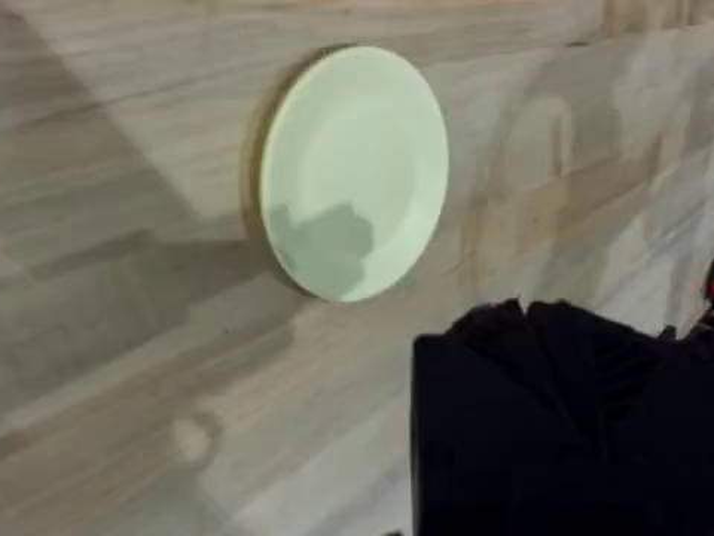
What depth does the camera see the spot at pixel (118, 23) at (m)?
0.175
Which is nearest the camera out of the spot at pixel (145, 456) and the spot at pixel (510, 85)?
spot at pixel (145, 456)
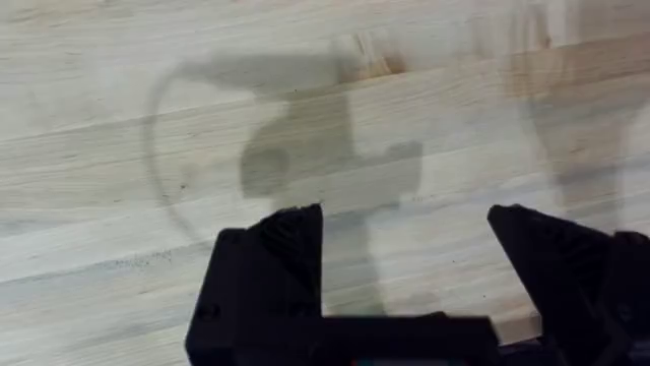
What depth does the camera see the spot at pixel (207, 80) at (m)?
0.365
